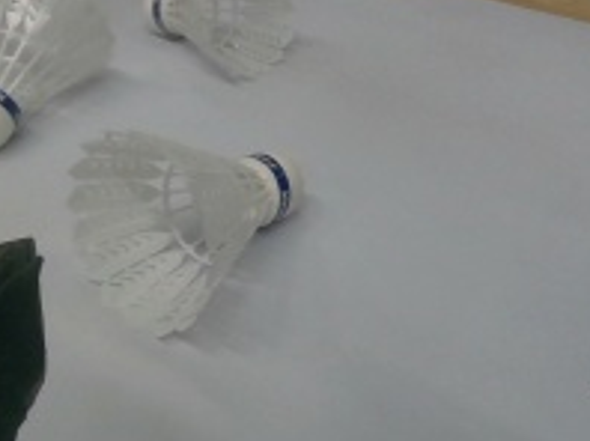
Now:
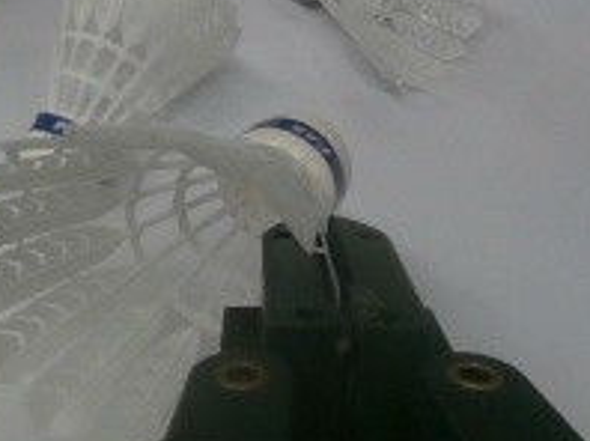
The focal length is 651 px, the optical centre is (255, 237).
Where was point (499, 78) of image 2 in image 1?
[308, 72]
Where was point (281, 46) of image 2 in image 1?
[151, 62]
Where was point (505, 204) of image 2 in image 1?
[309, 135]
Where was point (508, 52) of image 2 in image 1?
[315, 57]
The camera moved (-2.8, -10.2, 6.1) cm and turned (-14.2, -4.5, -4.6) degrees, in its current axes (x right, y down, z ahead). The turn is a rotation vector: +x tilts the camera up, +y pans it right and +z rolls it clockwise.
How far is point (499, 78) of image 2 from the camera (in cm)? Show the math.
Match in image 1: (308, 72)
Lens distortion: small
With the camera's turn undone = (308, 72) rotated by (14.2, 4.5, 4.6) degrees = (390, -110)
Parallax in y = -110 − 78 = -188 px
Pixels from centre = -110 − 237 = -347 px
Depth = (focal length × move down − pixels from centre × move ahead) / parallax = (651 × (-10.2) − (-347) × 6.1) / (-188) = (-6640.2 − (-2116.7)) / (-188) = -4523.5 / (-188) = 24.1 cm
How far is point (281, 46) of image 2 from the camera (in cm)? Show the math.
Match in image 1: (151, 62)
Lens distortion: small
With the camera's turn undone = (151, 62) rotated by (14.2, 4.5, 4.6) degrees = (217, -132)
Parallax in y = -132 − 46 = -178 px
Pixels from centre = -132 − 237 = -369 px
Depth = (focal length × move down − pixels from centre × move ahead) / parallax = (651 × (-10.2) − (-369) × 6.1) / (-178) = (-6640.2 − (-2250.9)) / (-178) = -4389.3 / (-178) = 24.7 cm
